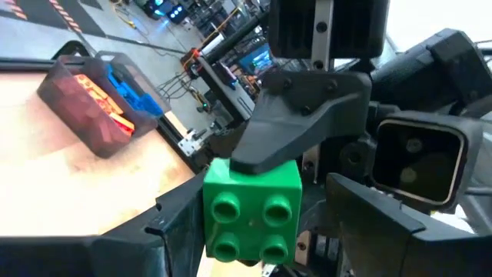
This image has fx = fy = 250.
Question: What distance lies between the green studded block and the tips of the gripper in mm?
Answer: The green studded block lies roughly 28mm from the fingertips.

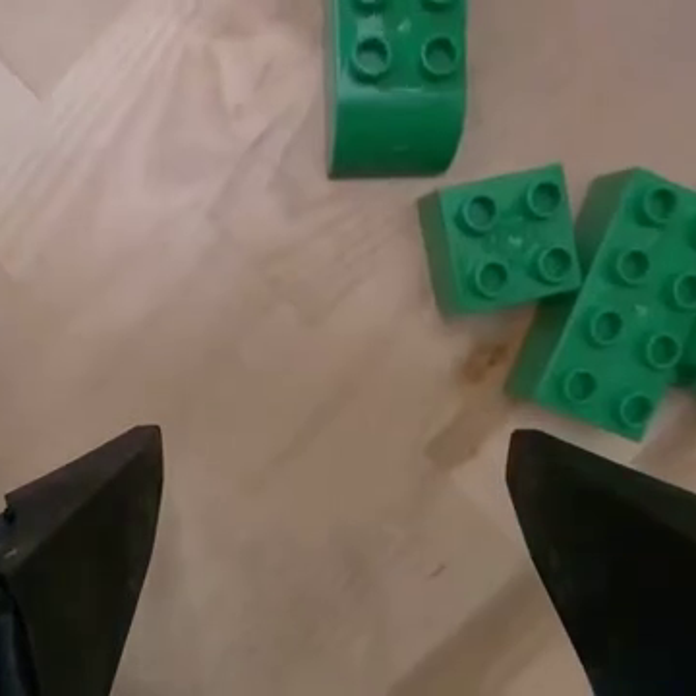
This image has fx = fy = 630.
Question: What distance lies between the green block @ [656, 232] and the tips of the gripper in mm?
Answer: The green block @ [656, 232] lies roughly 110mm from the fingertips.

